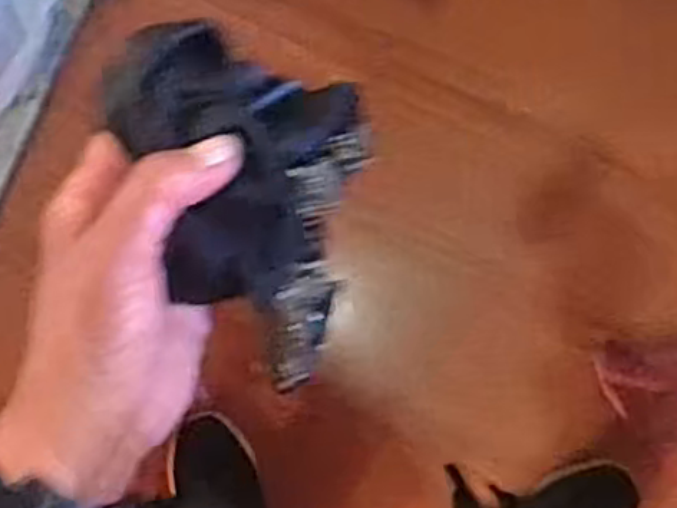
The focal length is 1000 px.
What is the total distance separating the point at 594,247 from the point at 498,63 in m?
0.291

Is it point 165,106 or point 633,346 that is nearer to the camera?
point 165,106

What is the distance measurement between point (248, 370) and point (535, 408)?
0.353 meters

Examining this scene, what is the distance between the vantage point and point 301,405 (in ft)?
4.030

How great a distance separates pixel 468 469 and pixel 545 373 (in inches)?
5.96

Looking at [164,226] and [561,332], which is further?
[561,332]

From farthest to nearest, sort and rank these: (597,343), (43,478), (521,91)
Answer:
(521,91) > (597,343) > (43,478)

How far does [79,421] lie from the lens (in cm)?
31.7

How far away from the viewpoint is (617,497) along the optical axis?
4.023 feet

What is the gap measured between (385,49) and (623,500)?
636 millimetres

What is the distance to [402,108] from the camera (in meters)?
1.350

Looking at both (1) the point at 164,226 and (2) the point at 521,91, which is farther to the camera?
(2) the point at 521,91

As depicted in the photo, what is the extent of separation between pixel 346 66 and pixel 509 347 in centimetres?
41.9

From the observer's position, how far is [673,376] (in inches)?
49.15

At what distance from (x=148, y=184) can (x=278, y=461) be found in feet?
3.082

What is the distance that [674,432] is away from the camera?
4.029 ft

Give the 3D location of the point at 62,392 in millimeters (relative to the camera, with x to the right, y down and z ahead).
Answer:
(-89, 44, 315)

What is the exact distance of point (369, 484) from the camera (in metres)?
1.218

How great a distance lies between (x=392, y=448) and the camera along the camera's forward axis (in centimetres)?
122.5

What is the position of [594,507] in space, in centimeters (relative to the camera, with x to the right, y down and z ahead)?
(30.8, 30.6, 122.6)

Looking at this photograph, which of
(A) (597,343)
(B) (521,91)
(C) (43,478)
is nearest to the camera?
(C) (43,478)

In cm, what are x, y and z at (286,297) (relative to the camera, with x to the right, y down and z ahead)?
(-2.0, 1.6, 37.1)

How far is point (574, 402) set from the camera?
1.243 m
